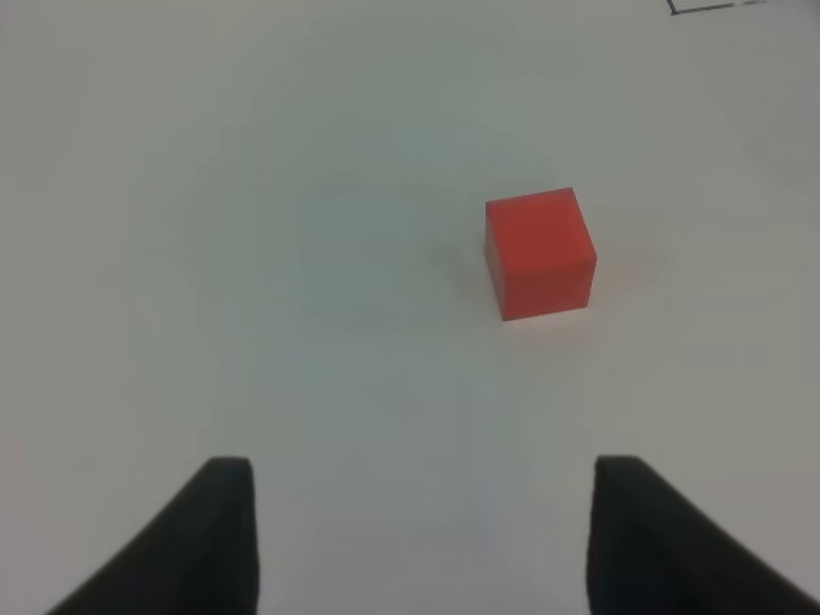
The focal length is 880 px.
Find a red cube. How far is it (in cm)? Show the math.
Position in the image: (541, 250)
Edges: (530, 195), (551, 312)
Size in pixels = sqrt((551 - 530)**2 + (312 - 195)**2) = 119 px
True size ~ 5.2 cm
Depth = focal length * true size / size in pixels = 880 * 5.2 / 119 = 38.5 cm
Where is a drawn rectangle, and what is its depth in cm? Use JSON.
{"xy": [675, 9], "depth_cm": 51.0}
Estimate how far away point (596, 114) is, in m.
0.463
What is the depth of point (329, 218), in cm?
43.0
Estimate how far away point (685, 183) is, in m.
0.434
